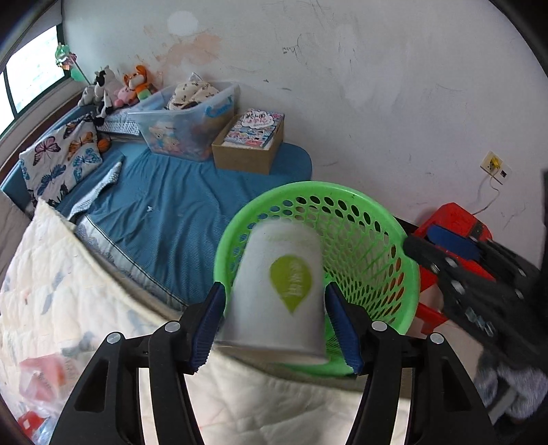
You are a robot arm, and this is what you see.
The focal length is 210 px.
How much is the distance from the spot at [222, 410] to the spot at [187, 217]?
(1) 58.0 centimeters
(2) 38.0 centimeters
1
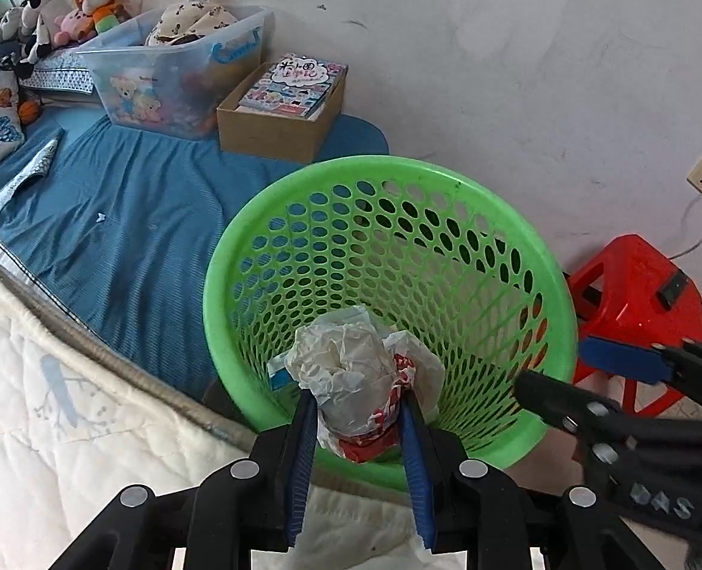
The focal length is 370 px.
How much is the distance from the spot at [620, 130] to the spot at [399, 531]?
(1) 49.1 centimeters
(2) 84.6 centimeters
2
